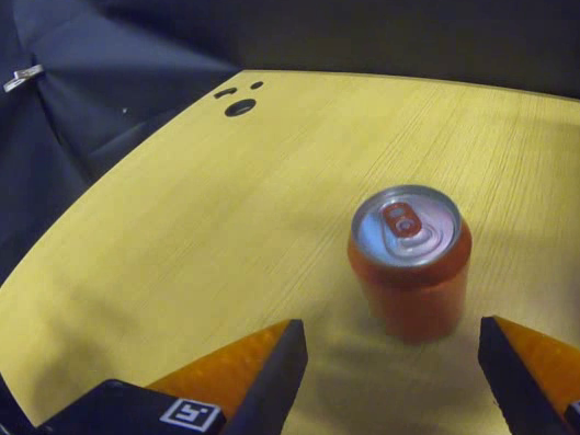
Of the table located at <297, 158> and the pop can located at <409, 262>, the one sitting further away is the table.
The distance between the lens and point <175, 76> is 27.6 inches.
Seen from the camera, point <373, 139> lies at a depth of 15.1 inches.
The camera is separated from point <579, 32> by 8.6 inches.
